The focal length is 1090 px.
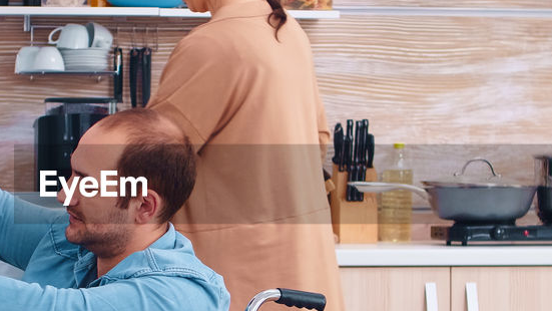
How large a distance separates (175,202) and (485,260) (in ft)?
4.64

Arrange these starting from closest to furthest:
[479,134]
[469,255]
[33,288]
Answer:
[33,288] < [469,255] < [479,134]

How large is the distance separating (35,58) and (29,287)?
1.75m

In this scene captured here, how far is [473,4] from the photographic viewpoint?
11.2 feet

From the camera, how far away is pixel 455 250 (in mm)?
2815

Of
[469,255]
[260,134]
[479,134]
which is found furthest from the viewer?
[479,134]

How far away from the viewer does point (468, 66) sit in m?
3.42

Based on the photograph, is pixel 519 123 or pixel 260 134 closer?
pixel 260 134

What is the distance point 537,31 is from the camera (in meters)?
3.45

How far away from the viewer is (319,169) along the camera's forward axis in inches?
75.4

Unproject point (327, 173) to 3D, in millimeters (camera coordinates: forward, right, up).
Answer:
(3148, 146, -51)

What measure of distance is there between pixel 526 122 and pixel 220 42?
1.84m

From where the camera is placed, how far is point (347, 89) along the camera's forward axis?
3355 millimetres

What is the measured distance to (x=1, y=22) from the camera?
3.18 meters

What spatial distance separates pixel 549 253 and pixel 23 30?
1614 millimetres

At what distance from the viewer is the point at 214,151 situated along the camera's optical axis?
185 centimetres

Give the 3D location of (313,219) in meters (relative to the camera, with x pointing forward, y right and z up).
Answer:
(1.87, 0.06, -0.11)

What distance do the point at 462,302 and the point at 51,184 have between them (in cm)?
114

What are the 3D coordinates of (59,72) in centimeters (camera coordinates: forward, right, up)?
(301, -60, 23)

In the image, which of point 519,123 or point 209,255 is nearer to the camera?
point 209,255

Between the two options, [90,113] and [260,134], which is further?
[90,113]

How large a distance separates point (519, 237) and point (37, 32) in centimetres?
150

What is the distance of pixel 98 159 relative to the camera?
1476 mm
